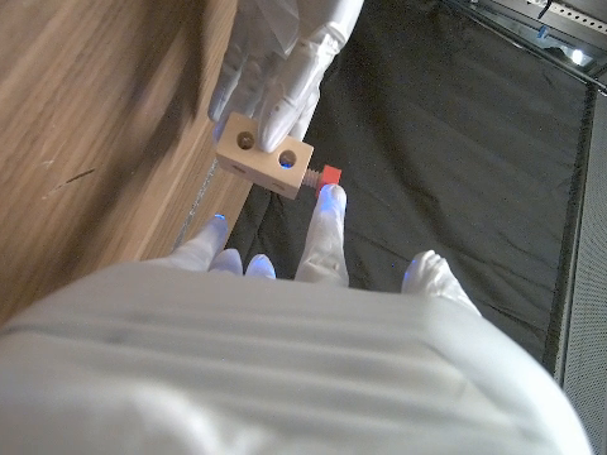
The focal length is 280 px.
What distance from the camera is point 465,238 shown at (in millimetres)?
724

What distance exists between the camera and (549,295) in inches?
28.50

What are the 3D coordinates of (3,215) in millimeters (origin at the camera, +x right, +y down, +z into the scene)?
(-152, -6, 135)

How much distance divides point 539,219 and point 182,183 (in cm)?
88.4

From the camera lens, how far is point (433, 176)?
0.752 meters

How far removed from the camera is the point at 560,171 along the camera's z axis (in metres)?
0.822

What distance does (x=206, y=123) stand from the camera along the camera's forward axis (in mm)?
320

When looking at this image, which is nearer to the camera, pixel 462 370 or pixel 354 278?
pixel 462 370

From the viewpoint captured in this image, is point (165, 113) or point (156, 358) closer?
point (156, 358)

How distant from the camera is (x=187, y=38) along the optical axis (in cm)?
23.2

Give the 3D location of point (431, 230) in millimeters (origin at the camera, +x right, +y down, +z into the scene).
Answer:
(316, 8, 714)

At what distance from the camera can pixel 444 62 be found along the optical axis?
33.29 inches

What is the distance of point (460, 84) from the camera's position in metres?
0.837

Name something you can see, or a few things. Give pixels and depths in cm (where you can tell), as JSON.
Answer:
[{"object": "screw", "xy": [326, 176]}, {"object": "wooden block", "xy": [266, 159], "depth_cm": 19.1}]

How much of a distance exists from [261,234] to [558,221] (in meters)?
0.785

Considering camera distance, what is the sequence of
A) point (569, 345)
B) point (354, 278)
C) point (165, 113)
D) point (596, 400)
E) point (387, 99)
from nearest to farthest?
point (165, 113) < point (354, 278) < point (387, 99) < point (596, 400) < point (569, 345)

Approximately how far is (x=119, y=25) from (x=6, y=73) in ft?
0.230

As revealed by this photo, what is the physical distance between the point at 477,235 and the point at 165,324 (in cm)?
81.6
